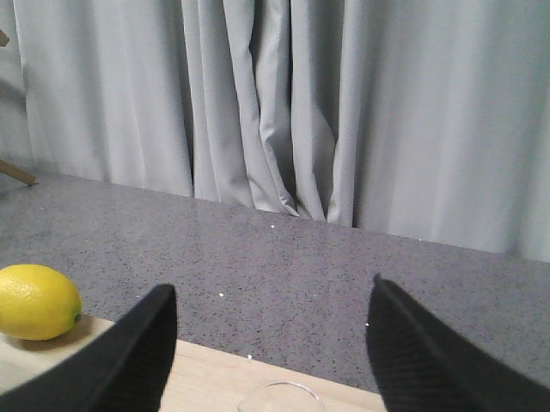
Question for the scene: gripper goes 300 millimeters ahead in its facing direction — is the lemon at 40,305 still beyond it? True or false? False.
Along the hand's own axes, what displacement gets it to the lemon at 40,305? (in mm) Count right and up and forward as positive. (-197, -139, 206)
